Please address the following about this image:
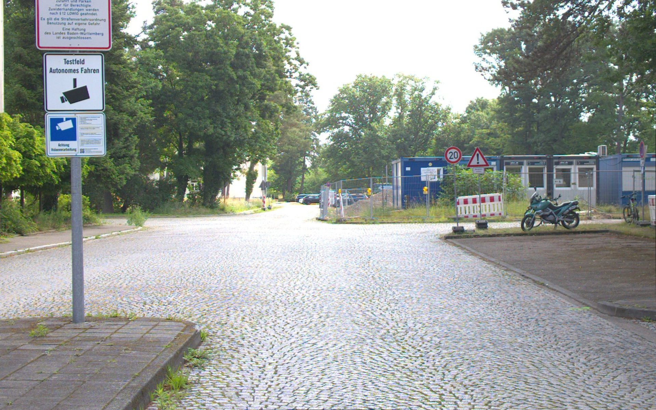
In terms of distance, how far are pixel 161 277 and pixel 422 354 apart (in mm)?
9613

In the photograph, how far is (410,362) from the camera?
1092 centimetres

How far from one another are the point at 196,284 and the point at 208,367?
8.90 metres

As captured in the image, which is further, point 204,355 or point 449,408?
point 204,355

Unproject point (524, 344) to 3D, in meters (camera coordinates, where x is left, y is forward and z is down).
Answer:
(-2.11, 12.45, 1.51)

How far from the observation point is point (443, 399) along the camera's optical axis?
9114 mm

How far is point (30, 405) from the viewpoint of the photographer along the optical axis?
7683 mm

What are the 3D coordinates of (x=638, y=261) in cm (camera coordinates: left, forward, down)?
(-671, 2516, 129)

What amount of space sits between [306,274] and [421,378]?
1177 centimetres

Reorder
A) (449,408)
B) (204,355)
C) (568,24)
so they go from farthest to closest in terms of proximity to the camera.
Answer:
1. (568,24)
2. (204,355)
3. (449,408)

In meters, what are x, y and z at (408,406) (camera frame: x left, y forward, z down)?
(-0.61, 8.63, 1.51)

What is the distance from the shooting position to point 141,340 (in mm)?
10652

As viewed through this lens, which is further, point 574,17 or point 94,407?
point 574,17

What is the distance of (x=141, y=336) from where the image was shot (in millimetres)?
10970

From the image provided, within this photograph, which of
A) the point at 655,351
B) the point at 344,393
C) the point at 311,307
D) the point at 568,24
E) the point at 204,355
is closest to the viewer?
the point at 344,393

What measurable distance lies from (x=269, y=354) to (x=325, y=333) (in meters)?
1.94

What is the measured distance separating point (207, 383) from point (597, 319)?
7.38 m

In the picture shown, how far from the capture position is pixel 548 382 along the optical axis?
10.0 m

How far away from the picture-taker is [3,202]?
44.9m

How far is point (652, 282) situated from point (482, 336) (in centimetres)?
795

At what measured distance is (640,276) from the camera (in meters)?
21.3

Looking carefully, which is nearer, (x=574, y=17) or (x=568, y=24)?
(x=568, y=24)

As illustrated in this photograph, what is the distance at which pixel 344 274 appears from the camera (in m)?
21.8
